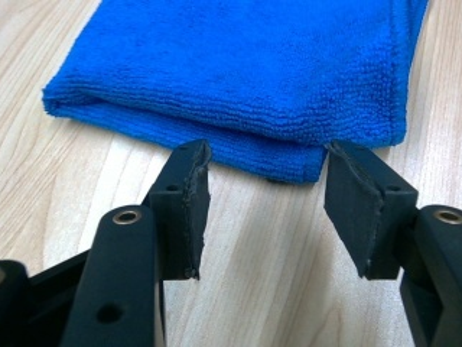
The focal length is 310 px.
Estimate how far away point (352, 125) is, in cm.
12.1
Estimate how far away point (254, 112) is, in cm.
12.1
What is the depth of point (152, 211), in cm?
7.5
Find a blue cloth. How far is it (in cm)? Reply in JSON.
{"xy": [270, 77], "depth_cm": 13.2}
